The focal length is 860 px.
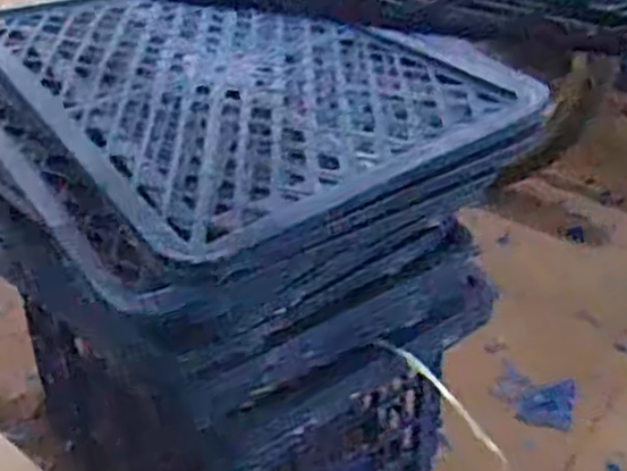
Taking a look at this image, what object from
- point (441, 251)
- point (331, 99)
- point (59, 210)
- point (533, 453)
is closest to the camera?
point (59, 210)

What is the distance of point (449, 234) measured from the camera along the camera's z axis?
862 mm

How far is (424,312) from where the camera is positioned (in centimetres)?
87.0

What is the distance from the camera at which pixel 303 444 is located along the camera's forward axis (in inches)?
38.65

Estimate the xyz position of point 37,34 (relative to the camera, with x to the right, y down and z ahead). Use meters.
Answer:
(-0.290, -0.211, 0.885)

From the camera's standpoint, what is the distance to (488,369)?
4.028ft

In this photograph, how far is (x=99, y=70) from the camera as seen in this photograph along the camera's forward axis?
0.83 metres

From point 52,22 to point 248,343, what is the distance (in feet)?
1.34

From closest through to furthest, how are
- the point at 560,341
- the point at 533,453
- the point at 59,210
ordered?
the point at 59,210, the point at 533,453, the point at 560,341

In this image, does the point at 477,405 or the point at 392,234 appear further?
the point at 477,405

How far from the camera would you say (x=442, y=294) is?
87.8 cm

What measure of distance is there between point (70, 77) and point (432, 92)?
0.34 meters

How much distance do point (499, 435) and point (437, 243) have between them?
1.379 ft

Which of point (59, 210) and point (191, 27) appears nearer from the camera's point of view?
point (59, 210)

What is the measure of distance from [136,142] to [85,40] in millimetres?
216

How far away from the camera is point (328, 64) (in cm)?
82.7

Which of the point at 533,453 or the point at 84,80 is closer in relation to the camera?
the point at 84,80

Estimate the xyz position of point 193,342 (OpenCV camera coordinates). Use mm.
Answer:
(-122, 108, 861)

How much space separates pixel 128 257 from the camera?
648mm

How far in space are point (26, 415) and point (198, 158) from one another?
2.447 feet

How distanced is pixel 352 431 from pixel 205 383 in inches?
8.57

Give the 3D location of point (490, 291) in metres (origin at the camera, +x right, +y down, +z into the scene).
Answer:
(0.183, 0.058, 0.910)

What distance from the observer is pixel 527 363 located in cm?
127.1
